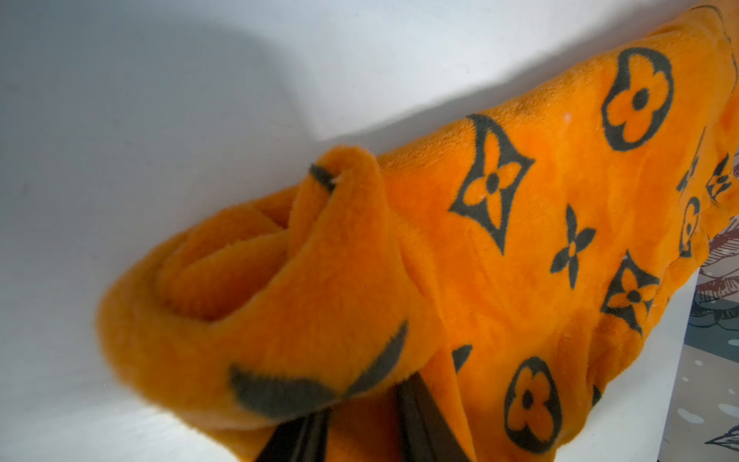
**Between point (129,215) and the pillowcase @ (520,240), how far is it?
1) 0.16 m 2) 0.09 m**
1

**farther from camera: point (303,392) or point (629,277)?
1) point (629,277) 2) point (303,392)**
1

**Tell me how far into the scene the pillowcase @ (520,240) sits, measured from the camera.
1) 0.08 m 2) 0.14 m**
2

